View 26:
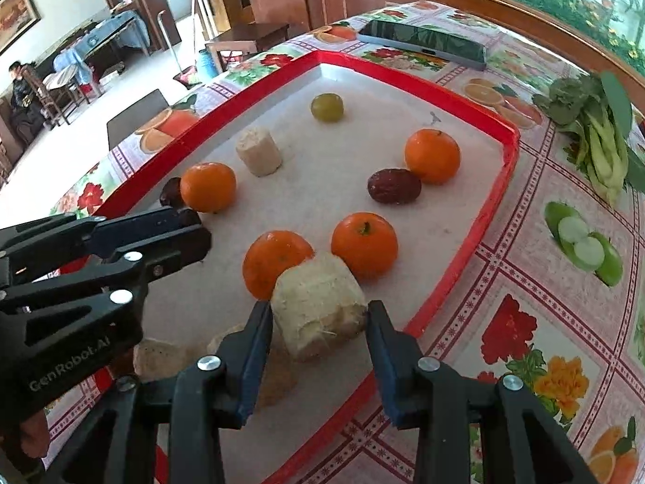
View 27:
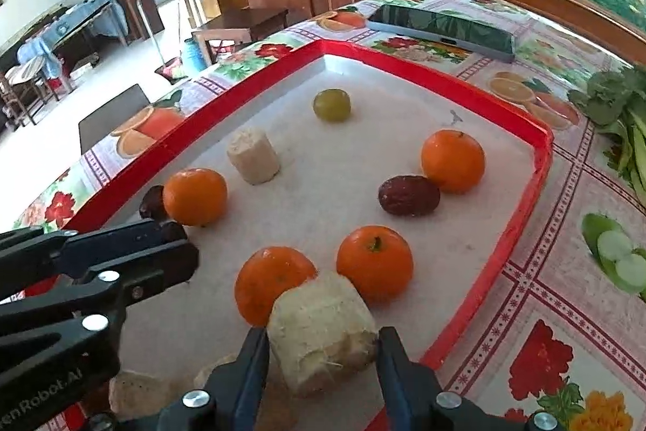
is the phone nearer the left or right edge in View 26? right
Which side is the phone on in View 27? right
